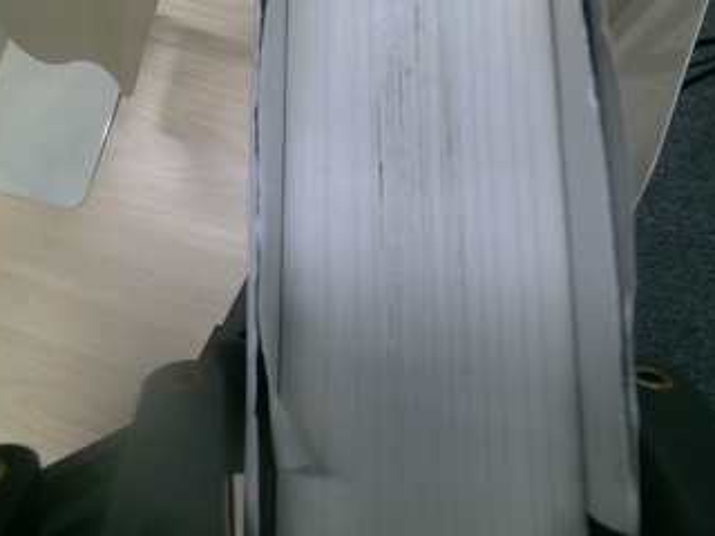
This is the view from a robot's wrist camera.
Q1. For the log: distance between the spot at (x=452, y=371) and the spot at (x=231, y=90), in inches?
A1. 11.1 in

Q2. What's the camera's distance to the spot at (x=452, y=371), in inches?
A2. 2.6 in

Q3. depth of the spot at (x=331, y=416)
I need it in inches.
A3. 2.6 in

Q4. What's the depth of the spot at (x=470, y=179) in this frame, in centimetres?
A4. 6.9 cm

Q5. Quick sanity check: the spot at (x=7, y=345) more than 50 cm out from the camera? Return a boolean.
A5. False

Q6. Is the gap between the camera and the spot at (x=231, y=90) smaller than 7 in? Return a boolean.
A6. False

